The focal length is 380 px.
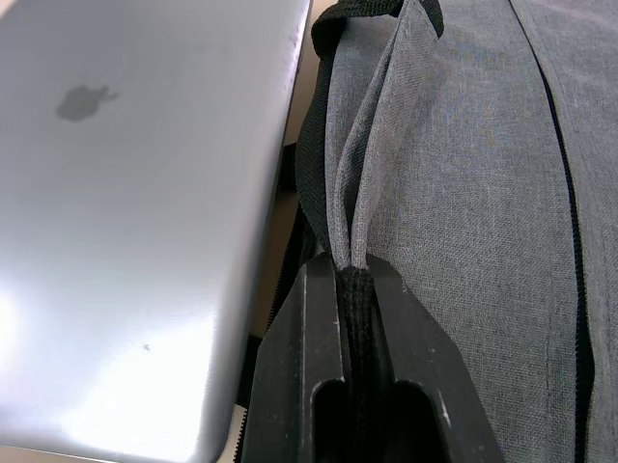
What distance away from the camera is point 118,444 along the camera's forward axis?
0.281 ft

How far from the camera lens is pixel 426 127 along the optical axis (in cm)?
12.5

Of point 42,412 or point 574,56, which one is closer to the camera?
point 42,412

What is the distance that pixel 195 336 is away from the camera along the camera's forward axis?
9.7cm

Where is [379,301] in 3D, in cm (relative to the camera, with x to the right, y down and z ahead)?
(1.3, 1.4, 7.1)

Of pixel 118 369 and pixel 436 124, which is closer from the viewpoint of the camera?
pixel 118 369

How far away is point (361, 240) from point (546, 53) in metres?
0.130

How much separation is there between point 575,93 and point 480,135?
48 mm

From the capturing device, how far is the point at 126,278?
104 mm

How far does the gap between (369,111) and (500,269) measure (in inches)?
2.13

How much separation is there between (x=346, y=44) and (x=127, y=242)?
0.097m

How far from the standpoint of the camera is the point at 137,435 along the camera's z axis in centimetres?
8.6

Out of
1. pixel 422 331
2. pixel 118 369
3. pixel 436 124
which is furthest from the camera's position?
pixel 436 124

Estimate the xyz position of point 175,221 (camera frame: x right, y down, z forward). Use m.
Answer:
(-0.040, -0.002, 0.112)

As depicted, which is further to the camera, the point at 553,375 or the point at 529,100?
the point at 529,100

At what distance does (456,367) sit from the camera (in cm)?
6.2

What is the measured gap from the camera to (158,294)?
102 mm

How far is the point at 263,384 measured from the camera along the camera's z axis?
0.061 meters

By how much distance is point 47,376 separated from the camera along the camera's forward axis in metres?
0.093

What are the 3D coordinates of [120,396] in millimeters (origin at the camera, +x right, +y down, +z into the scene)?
(-46, 40, 90)

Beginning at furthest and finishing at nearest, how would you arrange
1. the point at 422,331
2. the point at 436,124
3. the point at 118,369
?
the point at 436,124
the point at 118,369
the point at 422,331

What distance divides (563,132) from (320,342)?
0.121m
